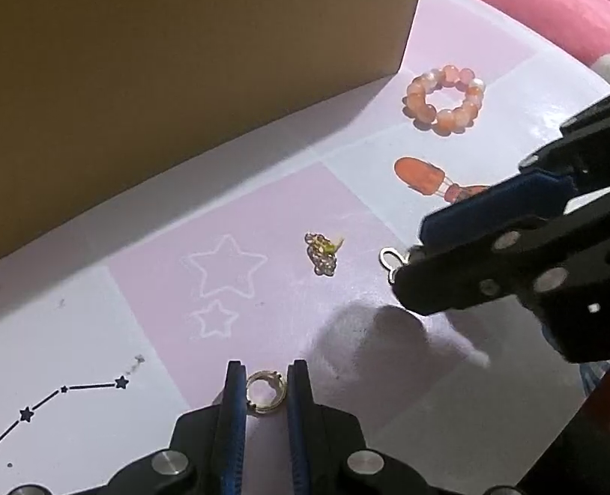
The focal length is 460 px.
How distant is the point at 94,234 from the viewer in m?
0.15

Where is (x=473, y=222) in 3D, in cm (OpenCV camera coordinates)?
(5.1, -0.8, 13.2)

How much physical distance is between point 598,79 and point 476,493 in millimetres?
284

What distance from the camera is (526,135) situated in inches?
8.74

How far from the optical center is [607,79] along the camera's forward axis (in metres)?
0.27

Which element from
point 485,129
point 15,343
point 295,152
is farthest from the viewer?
point 485,129

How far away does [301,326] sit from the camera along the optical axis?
141 millimetres

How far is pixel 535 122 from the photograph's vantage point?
0.749 ft

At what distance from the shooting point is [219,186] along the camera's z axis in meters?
0.17

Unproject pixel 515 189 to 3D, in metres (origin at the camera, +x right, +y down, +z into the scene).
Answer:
(0.061, -0.017, 0.122)

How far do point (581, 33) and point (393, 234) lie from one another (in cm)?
27.5

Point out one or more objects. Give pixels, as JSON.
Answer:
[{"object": "small round ring", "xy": [265, 388]}]

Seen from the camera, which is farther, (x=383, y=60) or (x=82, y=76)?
(x=383, y=60)

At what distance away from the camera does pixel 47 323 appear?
12.9 cm

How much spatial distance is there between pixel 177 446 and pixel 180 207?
0.10 metres

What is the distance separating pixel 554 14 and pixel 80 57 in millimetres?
352

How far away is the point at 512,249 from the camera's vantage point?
3.81 inches

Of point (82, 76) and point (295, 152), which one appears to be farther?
point (295, 152)
